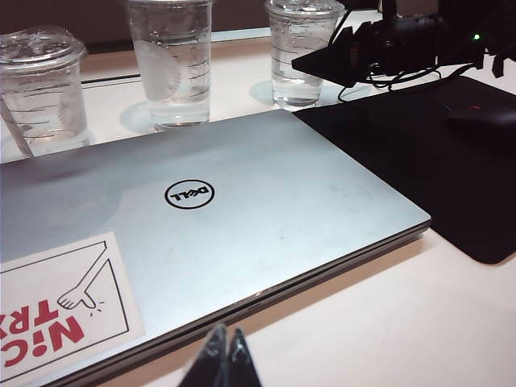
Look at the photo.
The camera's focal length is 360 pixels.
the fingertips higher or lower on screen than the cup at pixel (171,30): lower
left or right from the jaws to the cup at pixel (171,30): left
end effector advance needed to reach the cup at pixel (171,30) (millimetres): 303
